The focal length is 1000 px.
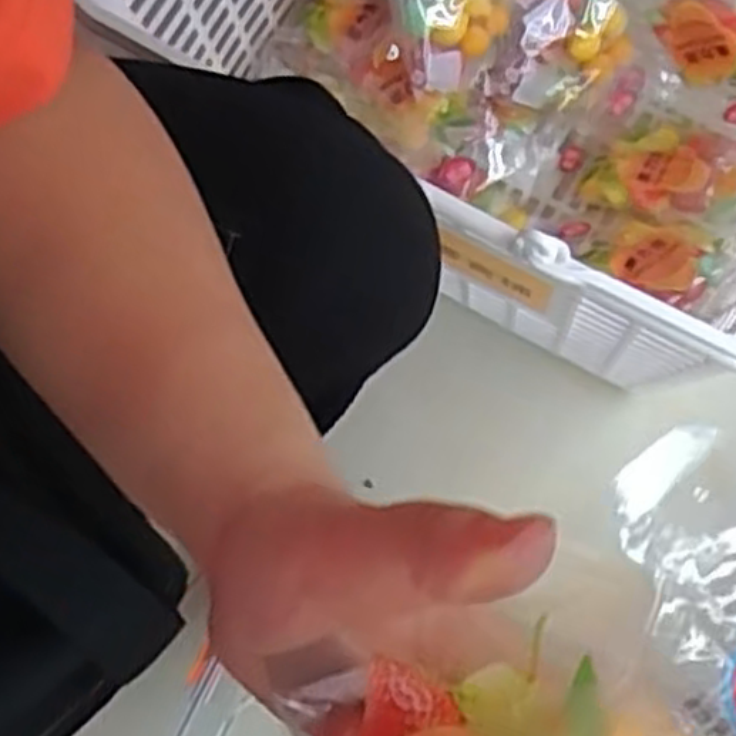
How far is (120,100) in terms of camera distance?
1.032ft

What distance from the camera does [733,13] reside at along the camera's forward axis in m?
0.621

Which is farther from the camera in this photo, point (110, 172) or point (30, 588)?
point (30, 588)

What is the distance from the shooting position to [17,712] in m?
0.386

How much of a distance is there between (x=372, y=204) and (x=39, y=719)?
230mm

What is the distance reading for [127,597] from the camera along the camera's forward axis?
0.398m

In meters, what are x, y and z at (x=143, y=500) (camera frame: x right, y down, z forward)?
(-0.061, 0.036, 0.276)

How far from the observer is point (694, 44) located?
651 millimetres

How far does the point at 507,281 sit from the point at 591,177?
0.174 metres

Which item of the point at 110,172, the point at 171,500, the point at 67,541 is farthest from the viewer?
the point at 67,541

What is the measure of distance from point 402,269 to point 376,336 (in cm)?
3.0

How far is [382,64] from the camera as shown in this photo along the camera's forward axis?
2.149 feet

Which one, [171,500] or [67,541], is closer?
[171,500]

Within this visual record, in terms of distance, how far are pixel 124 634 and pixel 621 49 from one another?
0.480 meters

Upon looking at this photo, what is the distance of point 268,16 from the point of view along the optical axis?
0.692 meters

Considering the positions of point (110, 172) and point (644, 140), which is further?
point (644, 140)

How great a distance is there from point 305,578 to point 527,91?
1.699 feet

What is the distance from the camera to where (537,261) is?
45.6 centimetres

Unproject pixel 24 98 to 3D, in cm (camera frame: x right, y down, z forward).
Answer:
(-10.0, -7.9, 29.3)

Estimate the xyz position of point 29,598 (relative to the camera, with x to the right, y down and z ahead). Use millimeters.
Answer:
(-127, 86, 388)

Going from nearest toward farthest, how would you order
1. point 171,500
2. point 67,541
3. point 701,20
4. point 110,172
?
point 171,500
point 110,172
point 67,541
point 701,20

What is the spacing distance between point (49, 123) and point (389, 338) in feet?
0.484

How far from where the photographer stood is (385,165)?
37.3 cm
